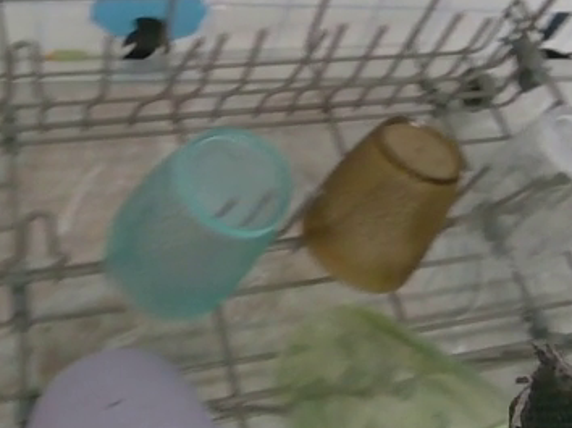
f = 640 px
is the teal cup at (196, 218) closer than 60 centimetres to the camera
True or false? true
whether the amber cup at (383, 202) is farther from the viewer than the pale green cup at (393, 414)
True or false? true
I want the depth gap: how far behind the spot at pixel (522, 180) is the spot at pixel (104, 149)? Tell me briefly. About 7.0 centimetres further away.
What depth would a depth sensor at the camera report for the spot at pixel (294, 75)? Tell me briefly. 51.3 centimetres.
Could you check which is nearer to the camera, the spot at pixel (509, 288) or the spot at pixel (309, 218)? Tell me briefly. That would be the spot at pixel (309, 218).
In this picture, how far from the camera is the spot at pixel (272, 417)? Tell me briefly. It's roughly 37.6 centimetres from the lens.
